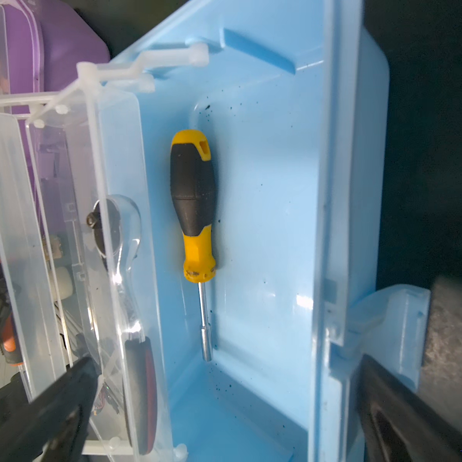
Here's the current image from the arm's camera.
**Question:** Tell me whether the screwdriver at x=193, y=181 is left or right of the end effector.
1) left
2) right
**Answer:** 1) left

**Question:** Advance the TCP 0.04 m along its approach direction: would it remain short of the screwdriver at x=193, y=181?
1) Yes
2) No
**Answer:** 1) Yes

